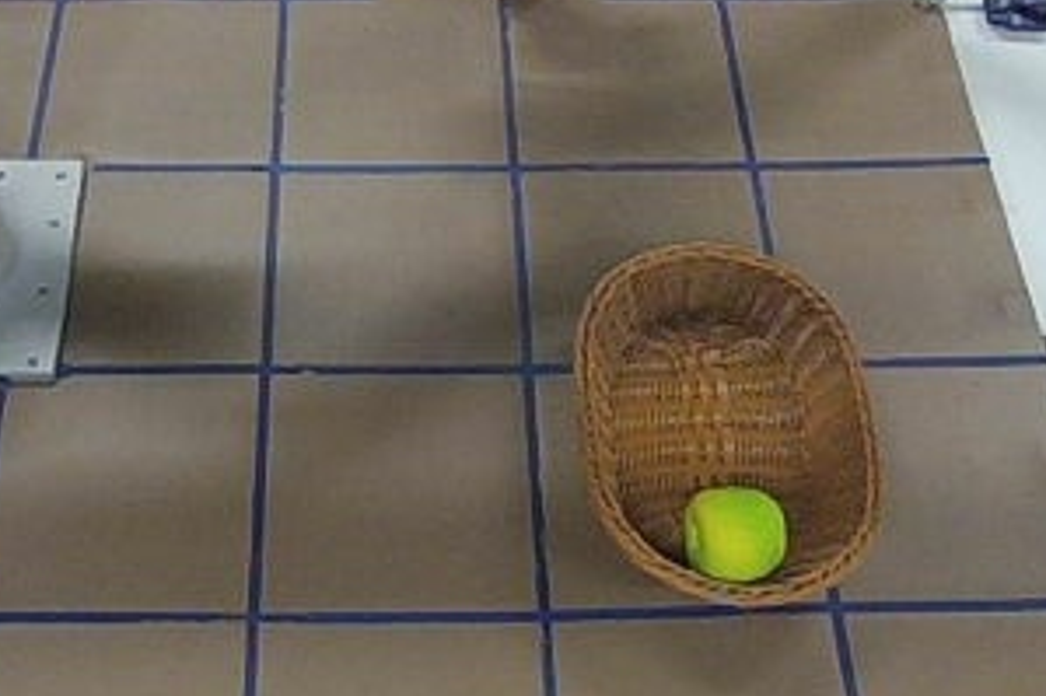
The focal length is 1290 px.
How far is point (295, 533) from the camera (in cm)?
110.1
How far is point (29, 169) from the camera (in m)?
1.29
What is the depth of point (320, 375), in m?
1.18
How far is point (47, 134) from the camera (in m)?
1.32
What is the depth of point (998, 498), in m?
1.11
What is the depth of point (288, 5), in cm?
141.4
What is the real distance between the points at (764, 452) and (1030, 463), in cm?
23.5
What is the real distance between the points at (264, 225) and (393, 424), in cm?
25.8
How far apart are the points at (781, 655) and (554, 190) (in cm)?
50.8
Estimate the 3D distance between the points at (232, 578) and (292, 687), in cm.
10.9
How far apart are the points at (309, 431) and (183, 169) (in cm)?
33.5
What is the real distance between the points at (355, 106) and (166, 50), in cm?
22.0
